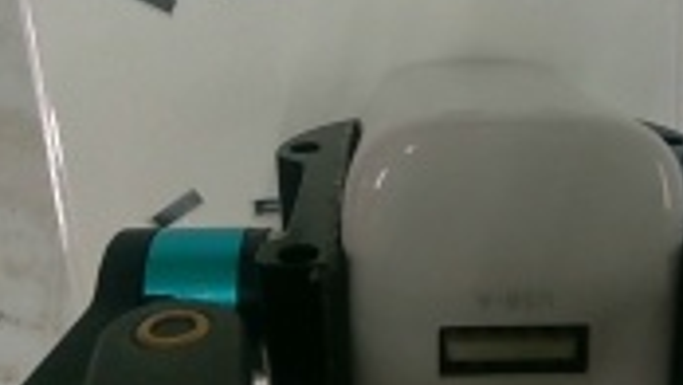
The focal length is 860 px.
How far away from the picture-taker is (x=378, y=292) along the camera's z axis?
86 millimetres

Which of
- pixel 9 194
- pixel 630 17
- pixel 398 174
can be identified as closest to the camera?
pixel 398 174

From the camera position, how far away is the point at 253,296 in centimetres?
9.0

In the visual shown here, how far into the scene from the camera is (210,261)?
0.093 metres

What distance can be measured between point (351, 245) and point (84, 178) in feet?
0.156

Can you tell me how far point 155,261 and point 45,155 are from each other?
0.062m

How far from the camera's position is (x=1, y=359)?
0.510ft

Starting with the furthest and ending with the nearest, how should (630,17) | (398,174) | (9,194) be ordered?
1. (9,194)
2. (630,17)
3. (398,174)

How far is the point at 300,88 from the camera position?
0.372 ft

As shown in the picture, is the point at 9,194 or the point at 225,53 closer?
the point at 225,53

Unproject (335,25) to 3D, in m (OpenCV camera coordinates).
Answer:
(-0.001, -0.021, 0.111)

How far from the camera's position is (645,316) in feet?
0.277

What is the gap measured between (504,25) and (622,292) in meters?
0.042

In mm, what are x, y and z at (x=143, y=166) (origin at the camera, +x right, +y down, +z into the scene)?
(-26, -3, 117)

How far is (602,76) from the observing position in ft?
0.366

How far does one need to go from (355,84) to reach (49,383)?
0.054 meters

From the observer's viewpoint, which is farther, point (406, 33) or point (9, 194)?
point (9, 194)

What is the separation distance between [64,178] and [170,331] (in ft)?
0.155

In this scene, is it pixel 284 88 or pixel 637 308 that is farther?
pixel 284 88

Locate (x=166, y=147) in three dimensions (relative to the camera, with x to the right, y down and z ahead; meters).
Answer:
(-0.023, -0.006, 0.116)

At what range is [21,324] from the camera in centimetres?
15.4

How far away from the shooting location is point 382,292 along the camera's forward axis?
86mm
